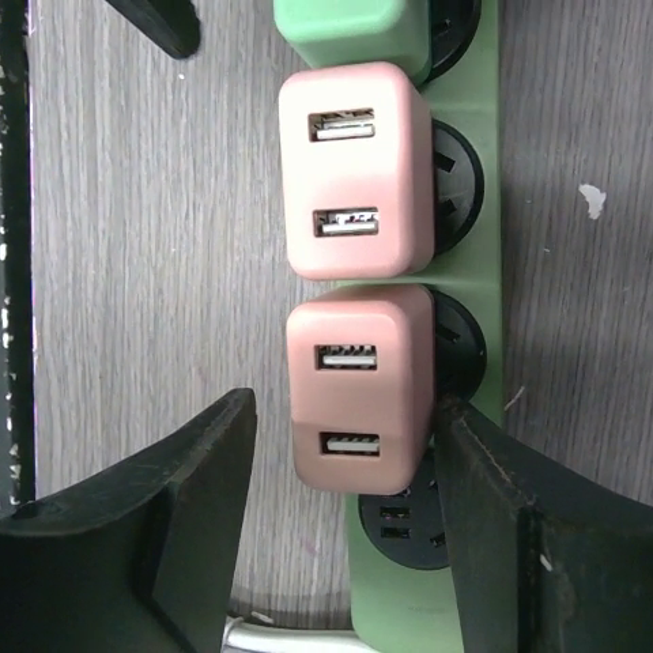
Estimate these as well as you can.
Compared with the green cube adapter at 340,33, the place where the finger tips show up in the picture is lower.
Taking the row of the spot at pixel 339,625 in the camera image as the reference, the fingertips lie above it.
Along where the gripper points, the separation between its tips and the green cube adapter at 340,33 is 34 millimetres.
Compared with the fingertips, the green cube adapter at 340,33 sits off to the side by 1 millimetre right.
